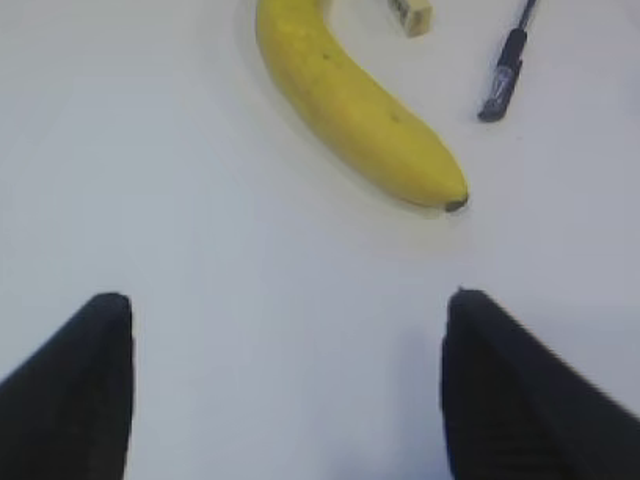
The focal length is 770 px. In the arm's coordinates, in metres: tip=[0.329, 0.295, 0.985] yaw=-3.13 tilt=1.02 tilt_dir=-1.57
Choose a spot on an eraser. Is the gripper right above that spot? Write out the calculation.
Eraser: pixel (410, 5)
Going straight down, the gripper lands: below the image
Offset right in the image: about 0.076 m
Offset up in the image: about 0.283 m
Image right, in the arm's axes = (cos(yaw), sin(yaw)) = (cos(-3.13), sin(-3.13)) = (-1.000, -0.012)
Image up, in the arm's axes = (-sin(yaw), cos(yaw)) = (0.012, -1.000)
Move = offset right * image right + offset up * image up = 0.076 * (-1.000, -0.012) + 0.283 * (0.012, -1.000) = (-0.073, -0.284) m
Target = tip + move = (0.329, 0.295) + (-0.073, -0.284) = (0.256, 0.011) m
Distance to move = sqrt((-0.073)^2 + (-0.284)^2) = 0.293 m
Lined up (within 0.02 m)? 0.293 >= 0.02, so no
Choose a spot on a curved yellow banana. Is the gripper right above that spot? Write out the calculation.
Curved yellow banana: pixel (355, 115)
Going straight down, the gripper lands: below the image
Offset right in the image: about 0.039 m
Offset up in the image: about 0.194 m
Image right, in the arm's axes = (cos(yaw), sin(yaw)) = (cos(-3.13), sin(-3.13)) = (-1.000, -0.012)
Image up, in the arm's axes = (-sin(yaw), cos(yaw)) = (0.012, -1.000)
Move = offset right * image right + offset up * image up = 0.039 * (-1.000, -0.012) + 0.194 * (0.012, -1.000) = (-0.037, -0.194) m
Target = tip + move = (0.329, 0.295) + (-0.037, -0.194) = (0.292, 0.101) m
Distance to move = sqrt((-0.037)^2 + (-0.194)^2) = 0.197 m
Lined up (within 0.02 m)? 0.197 >= 0.02, so no
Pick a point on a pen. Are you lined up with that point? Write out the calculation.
Pen: pixel (509, 66)
Going straight down, the gripper lands: below the image
Offset right in the image: about 0.130 m
Offset up in the image: about 0.249 m
Image right, in the arm's axes = (cos(yaw), sin(yaw)) = (cos(-3.13), sin(-3.13)) = (-1.000, -0.012)
Image up, in the arm's axes = (-sin(yaw), cos(yaw)) = (0.012, -1.000)
Move = offset right * image right + offset up * image up = 0.130 * (-1.000, -0.012) + 0.249 * (0.012, -1.000) = (-0.127, -0.251) m
Target = tip + move = (0.329, 0.295) + (-0.127, -0.251) = (0.202, 0.044) m
Distance to move = sqrt((-0.127)^2 + (-0.251)^2) = 0.281 m
Lined up (within 0.02 m)? 0.281 >= 0.02, so no
